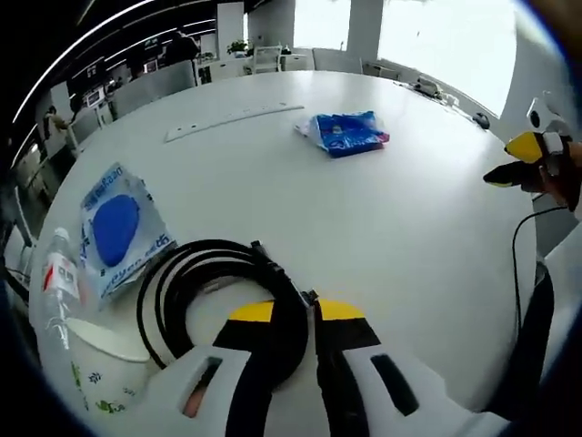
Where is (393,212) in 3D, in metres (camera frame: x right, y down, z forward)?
(0.099, -0.004, 0.180)

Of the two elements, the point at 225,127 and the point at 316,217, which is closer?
the point at 316,217

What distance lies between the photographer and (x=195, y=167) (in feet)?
0.715

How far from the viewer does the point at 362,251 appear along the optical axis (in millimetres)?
151

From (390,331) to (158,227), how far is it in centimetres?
21.9

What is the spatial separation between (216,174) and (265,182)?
0.063 metres

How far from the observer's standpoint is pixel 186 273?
12.5 centimetres

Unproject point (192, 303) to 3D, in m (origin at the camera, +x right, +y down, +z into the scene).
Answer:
(-0.077, 0.064, 0.116)

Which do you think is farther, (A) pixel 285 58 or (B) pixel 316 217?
(A) pixel 285 58

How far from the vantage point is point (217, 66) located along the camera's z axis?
6.506ft

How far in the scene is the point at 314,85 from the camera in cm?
53.7

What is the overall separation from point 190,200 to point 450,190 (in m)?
0.340

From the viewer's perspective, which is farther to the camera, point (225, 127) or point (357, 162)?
point (225, 127)

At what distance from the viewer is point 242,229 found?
16.1 centimetres

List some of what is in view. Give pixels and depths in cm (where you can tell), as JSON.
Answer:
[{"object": "paper cup", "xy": [105, 360]}, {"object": "long white power strip", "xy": [231, 119], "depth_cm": 31.6}, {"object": "coiled black cable", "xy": [218, 291]}, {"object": "blue tissue pack", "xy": [348, 134], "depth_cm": 26.1}, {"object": "blue-and-white packet", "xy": [121, 229]}, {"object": "clear water bottle", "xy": [57, 287]}]

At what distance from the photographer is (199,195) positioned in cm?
18.7

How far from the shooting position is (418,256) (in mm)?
147

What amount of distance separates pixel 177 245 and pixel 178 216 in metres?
0.037
